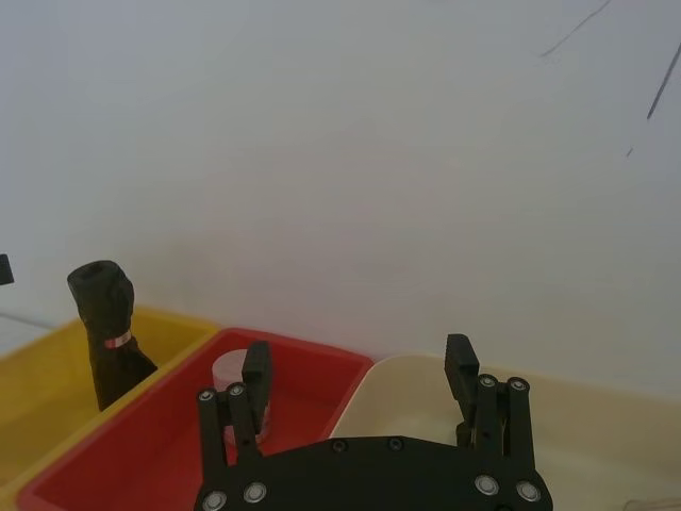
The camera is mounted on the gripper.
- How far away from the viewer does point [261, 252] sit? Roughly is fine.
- 450 mm
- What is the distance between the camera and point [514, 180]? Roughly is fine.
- 333 mm
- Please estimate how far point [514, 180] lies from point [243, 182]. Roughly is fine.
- 257 mm
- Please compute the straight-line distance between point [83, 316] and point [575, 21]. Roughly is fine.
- 471 mm
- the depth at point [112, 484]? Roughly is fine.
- 336 mm
